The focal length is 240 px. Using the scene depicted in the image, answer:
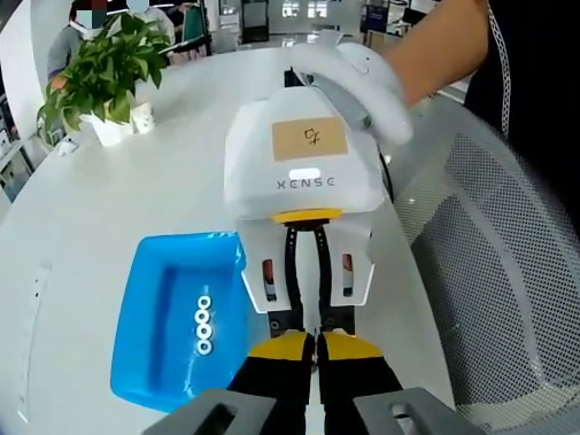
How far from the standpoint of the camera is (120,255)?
0.28m

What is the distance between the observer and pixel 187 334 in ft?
0.68

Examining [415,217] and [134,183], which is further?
[134,183]

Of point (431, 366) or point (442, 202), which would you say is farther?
point (442, 202)

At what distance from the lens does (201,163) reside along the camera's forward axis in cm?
40.3

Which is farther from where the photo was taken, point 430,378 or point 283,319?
point 430,378

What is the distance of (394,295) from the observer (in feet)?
0.75

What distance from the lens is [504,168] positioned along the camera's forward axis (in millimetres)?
186

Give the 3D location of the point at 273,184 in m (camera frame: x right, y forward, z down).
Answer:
(-0.005, 0.081, -0.011)

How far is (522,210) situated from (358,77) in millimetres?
231

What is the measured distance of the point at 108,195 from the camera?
366 millimetres

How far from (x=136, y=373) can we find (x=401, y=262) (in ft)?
1.01

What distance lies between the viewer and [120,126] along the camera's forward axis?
49.5 cm

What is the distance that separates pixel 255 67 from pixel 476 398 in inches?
46.95

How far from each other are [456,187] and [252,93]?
0.60 m

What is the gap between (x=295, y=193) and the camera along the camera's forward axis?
0.08 meters

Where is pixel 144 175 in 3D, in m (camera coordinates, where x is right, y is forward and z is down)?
(-0.279, 0.397, -0.081)
